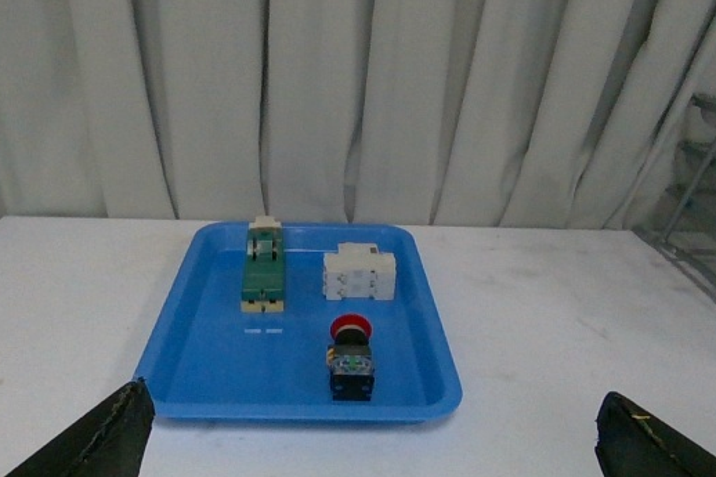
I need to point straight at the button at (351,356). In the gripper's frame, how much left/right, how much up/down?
Shift 0.021 meters right and 0.222 meters down.
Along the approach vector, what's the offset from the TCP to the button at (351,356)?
0.286 meters from the fingertips.
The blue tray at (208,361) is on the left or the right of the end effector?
Left, I think.
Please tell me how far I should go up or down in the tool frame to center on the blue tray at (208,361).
Shift 0.254 meters down.
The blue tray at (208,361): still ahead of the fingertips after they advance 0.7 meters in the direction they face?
no
